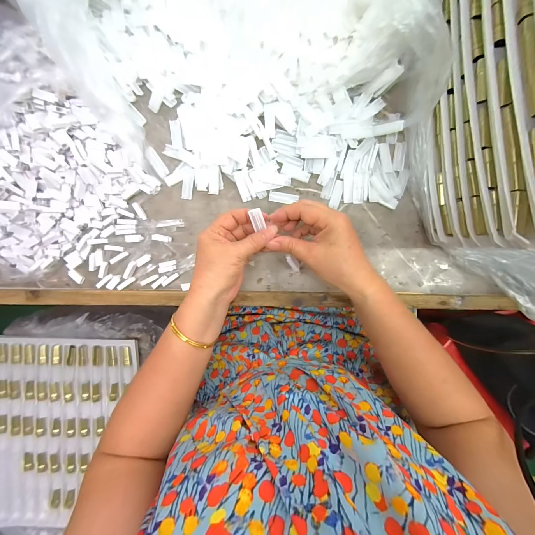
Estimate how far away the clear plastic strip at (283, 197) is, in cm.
36.9
